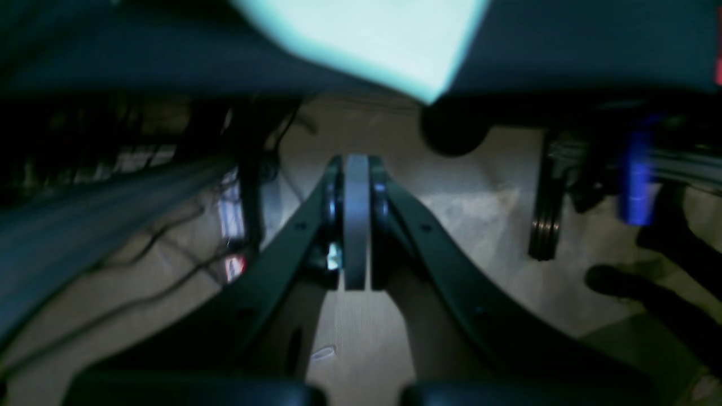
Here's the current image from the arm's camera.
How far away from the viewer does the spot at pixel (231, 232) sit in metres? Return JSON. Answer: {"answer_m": 0.80}
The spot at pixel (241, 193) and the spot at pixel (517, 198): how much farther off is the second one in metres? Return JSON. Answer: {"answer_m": 0.24}
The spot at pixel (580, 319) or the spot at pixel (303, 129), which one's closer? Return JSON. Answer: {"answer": "spot at pixel (303, 129)"}
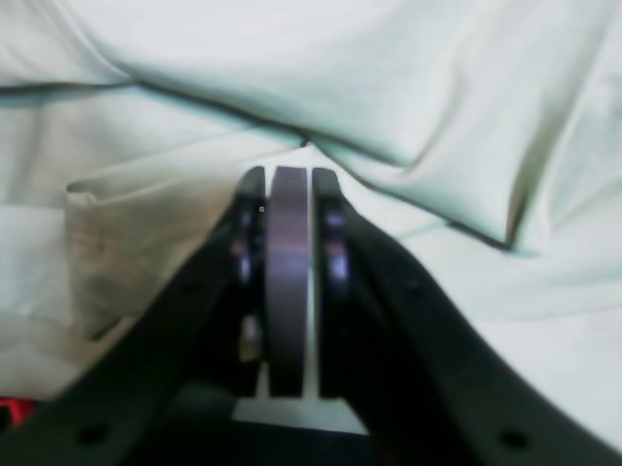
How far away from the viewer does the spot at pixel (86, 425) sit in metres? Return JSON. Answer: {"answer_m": 0.06}
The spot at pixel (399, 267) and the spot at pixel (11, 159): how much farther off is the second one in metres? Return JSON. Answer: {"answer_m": 0.11}
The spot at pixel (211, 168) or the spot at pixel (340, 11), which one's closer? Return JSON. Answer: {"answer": "spot at pixel (340, 11)"}
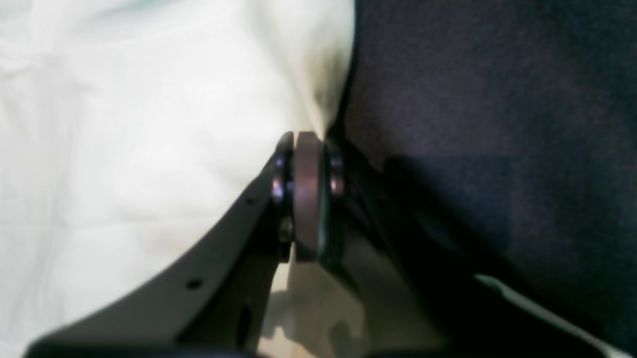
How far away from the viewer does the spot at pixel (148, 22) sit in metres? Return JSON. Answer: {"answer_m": 0.16}
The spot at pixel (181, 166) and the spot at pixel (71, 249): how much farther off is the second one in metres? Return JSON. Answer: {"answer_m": 0.03}
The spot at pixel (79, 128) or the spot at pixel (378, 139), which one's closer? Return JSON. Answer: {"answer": "spot at pixel (378, 139)"}
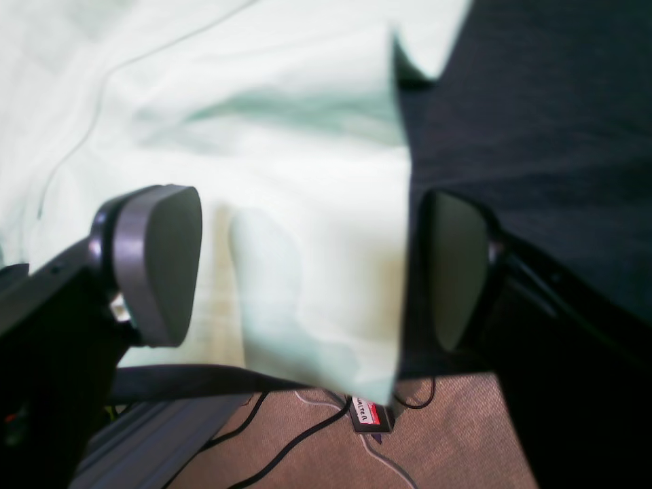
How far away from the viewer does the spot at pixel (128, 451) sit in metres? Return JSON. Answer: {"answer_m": 0.32}
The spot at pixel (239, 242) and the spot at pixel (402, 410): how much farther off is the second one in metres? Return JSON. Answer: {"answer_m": 0.78}
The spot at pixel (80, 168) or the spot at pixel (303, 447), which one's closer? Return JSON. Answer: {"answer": "spot at pixel (80, 168)"}
